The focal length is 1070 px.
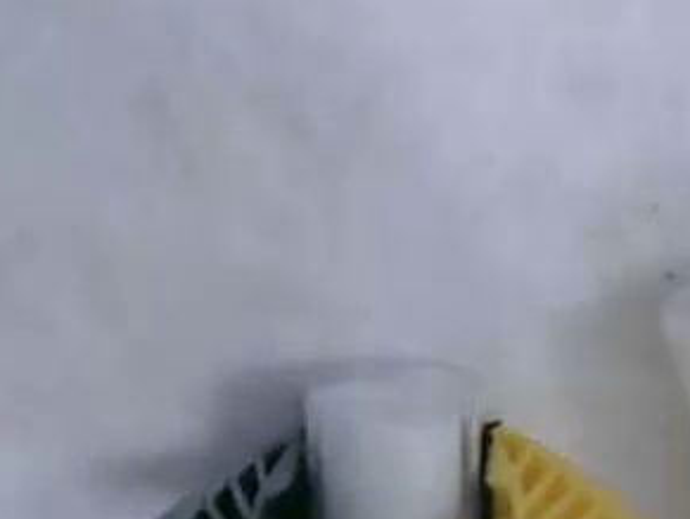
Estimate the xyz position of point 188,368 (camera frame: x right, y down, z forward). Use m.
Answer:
(-0.018, 0.012, 0.122)

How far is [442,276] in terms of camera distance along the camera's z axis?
121mm

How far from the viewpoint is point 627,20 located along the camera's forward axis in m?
0.117

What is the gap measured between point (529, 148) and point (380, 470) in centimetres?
3.9

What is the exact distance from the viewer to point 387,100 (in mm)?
118

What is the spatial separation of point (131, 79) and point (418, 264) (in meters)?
0.037

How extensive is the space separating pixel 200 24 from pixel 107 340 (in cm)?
3.6

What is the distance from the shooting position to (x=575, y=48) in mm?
117

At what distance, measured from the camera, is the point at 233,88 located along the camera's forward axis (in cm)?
11.7

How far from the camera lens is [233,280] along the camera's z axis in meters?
0.121

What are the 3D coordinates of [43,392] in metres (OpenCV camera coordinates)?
(-0.033, 0.015, 0.122)

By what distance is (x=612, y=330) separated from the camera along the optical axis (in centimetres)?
12.2

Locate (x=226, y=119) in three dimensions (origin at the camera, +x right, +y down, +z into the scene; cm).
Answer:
(-1.3, -1.5, 11.8)

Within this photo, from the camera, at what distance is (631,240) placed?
12.1 centimetres

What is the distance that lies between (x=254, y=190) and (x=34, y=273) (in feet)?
0.084

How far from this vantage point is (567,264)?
0.121 metres

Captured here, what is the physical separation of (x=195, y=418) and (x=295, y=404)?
1.1 cm

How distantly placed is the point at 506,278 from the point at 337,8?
3.5cm
